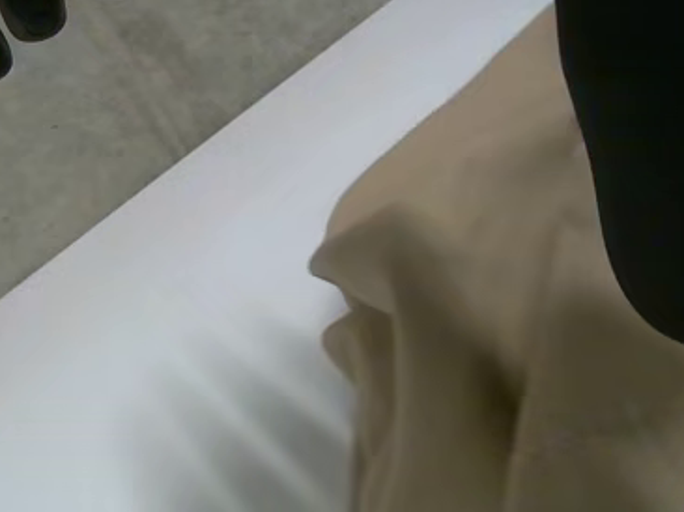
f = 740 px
> Depth estimate for the spot at (116, 195), please. I need it in millimeters.
Approximately 623 millimeters.
> Which of these two is further from the camera: the spot at (307, 43), the spot at (94, 90)?
The spot at (307, 43).
> distance camera the spot at (53, 99)
I need it in millimeters.
Approximately 576 millimeters.
> So how far is the spot at (53, 99) from the spot at (116, 195) in millimeters?
Approximately 97 millimeters.
